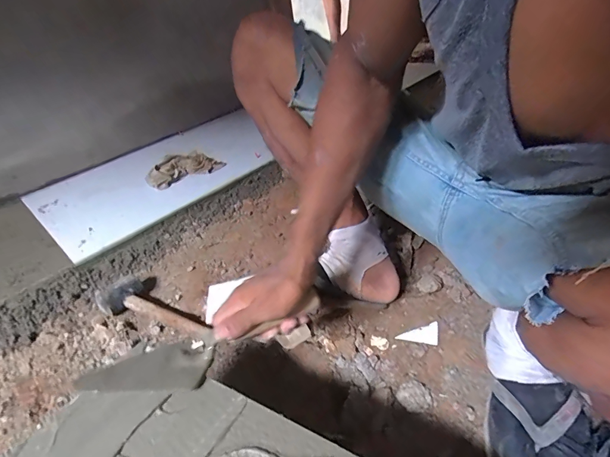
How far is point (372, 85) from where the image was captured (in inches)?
15.51

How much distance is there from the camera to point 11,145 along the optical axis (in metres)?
1.140

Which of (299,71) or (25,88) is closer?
(299,71)

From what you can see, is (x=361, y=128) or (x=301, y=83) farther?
(x=301, y=83)

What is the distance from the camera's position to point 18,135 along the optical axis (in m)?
1.143

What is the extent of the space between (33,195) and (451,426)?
1317 millimetres

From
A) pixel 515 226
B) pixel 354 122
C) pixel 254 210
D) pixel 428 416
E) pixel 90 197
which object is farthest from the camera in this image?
pixel 90 197

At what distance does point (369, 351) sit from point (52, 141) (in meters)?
1.305

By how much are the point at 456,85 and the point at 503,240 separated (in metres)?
0.140

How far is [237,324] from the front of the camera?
41.7cm

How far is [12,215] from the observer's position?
1.080 meters

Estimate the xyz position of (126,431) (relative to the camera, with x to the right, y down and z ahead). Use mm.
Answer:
(-179, 204, 365)

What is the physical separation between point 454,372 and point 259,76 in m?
0.526

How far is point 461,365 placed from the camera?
54.2 cm

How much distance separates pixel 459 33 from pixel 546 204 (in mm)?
158

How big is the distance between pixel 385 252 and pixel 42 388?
2.045 ft

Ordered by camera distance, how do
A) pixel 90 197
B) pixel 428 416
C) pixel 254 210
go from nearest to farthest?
1. pixel 428 416
2. pixel 254 210
3. pixel 90 197

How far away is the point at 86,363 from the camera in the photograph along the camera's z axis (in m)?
0.648

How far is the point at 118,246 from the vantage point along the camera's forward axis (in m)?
0.881

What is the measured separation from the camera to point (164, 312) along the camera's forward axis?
685mm

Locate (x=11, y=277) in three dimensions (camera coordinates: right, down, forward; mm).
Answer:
(-678, 113, 840)

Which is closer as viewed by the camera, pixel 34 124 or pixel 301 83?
pixel 301 83

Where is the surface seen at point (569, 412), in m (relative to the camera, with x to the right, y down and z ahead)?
(0.306, 0.214, 0.422)
